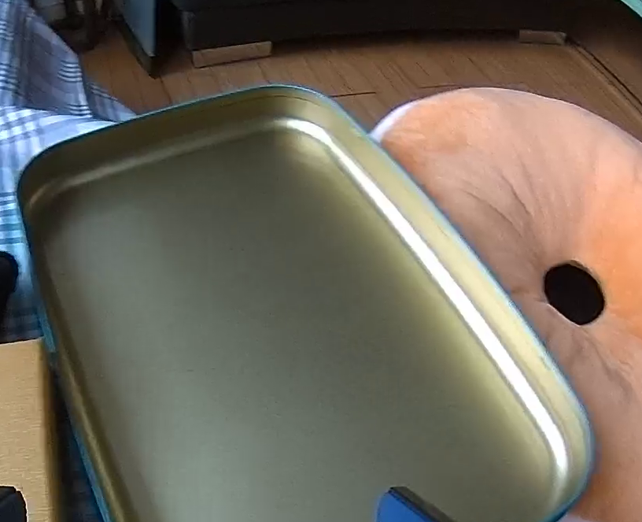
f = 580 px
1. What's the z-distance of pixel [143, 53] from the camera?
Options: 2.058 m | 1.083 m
1.083 m
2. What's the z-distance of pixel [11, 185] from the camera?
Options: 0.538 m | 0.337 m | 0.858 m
0.337 m
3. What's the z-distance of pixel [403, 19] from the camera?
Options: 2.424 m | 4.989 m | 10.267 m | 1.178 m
1.178 m
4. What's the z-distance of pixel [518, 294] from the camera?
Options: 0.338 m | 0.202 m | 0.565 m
0.338 m
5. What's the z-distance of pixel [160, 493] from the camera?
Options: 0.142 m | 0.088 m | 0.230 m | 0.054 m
0.230 m
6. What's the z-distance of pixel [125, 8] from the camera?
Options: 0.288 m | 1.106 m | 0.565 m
1.106 m
